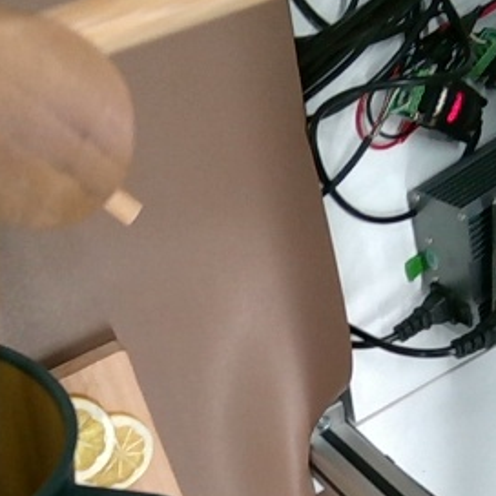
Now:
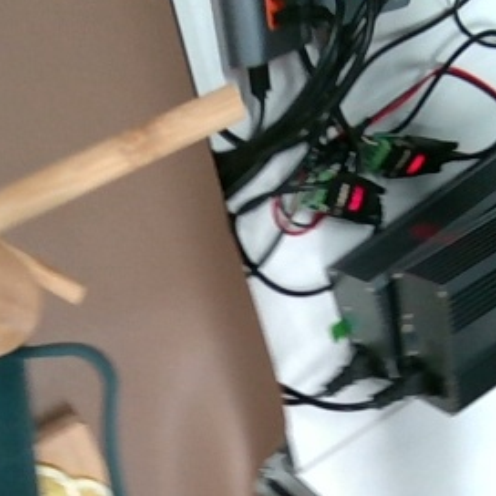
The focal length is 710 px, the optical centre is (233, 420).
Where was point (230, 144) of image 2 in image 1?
[314, 28]
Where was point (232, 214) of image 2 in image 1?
[310, 116]
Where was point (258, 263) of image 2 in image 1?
[333, 179]
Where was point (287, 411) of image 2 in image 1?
[352, 354]
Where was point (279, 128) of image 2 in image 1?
[375, 8]
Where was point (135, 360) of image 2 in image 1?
[189, 282]
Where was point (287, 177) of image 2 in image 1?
[377, 76]
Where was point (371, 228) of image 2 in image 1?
[464, 148]
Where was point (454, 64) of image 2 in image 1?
out of view
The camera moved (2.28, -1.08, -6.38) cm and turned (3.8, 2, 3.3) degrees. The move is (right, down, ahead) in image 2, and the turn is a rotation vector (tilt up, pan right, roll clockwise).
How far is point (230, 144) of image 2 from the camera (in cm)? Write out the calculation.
Match in image 1: (314, 28)
Lens distortion: small
With the camera's turn undone = (314, 28) rotated by (-3.8, -2, -3.3) degrees = (266, 85)
Shift in y = 85 - 144 = -59 px
Pixels from centre = 85 - 420 = -335 px
Depth = (focal length · move down - pixels from centre · move ahead) / shift = (710 · (-1.08) - (-335) · (-6.38)) / (-59) = (-766.8 - 2137.3) / (-59) = -2904.1 / (-59) = 49.2 cm
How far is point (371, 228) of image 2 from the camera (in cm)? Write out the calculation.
Match in image 1: (464, 148)
Lens distortion: small
With the camera's turn undone = (464, 148) rotated by (-3.8, -2, -3.3) degrees = (418, 192)
Shift in x = 418 - 371 = 47 px
Pixels from centre = 418 - 233 = 185 px
Depth = (focal length · move right - pixels from centre · move ahead) / shift = (710 · 2.28 - 185 · (-6.38)) / 47 = (1618.8 - (-1180.3)) / 47 = 2799.1 / 47 = 59.6 cm
